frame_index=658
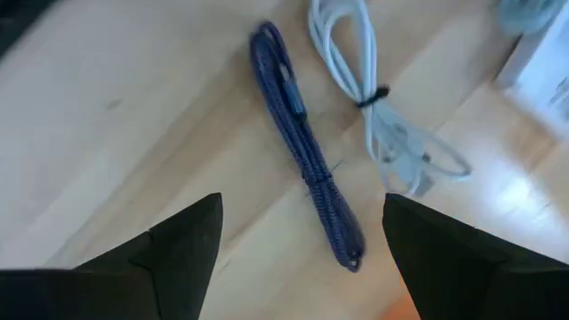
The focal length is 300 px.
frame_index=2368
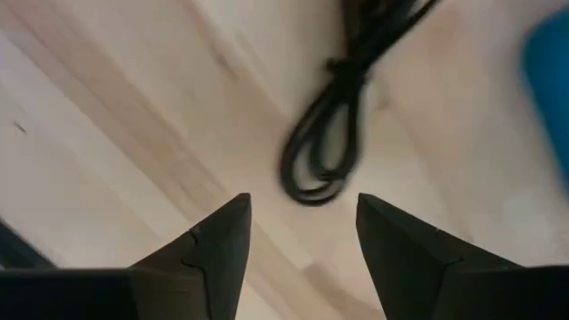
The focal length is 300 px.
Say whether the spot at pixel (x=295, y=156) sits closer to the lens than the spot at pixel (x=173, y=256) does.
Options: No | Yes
No
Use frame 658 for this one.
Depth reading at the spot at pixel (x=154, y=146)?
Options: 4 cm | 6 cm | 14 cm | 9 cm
14 cm
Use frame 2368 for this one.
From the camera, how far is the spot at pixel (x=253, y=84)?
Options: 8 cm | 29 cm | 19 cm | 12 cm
12 cm
